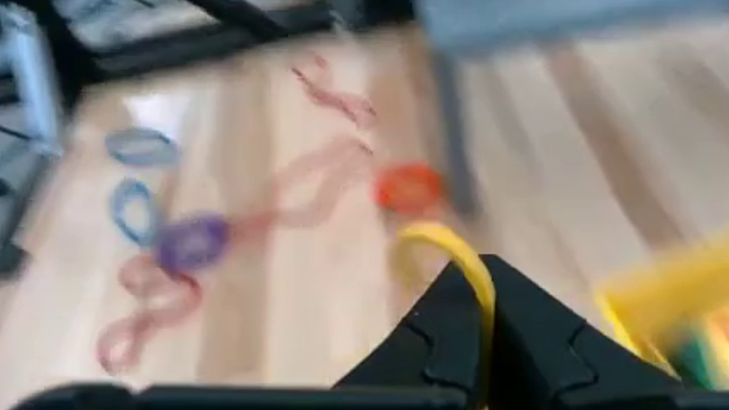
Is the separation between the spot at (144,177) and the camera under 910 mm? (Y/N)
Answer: Y
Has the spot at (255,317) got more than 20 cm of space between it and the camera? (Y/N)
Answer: Y
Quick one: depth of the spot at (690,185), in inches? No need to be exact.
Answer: Roughly 15 in.
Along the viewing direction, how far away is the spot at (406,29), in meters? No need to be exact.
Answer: Estimated at 0.61 m.
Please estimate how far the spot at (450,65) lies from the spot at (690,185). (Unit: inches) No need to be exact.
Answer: The distance is about 8 in.
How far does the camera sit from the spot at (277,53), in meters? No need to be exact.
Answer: I'd estimate 0.63 m.
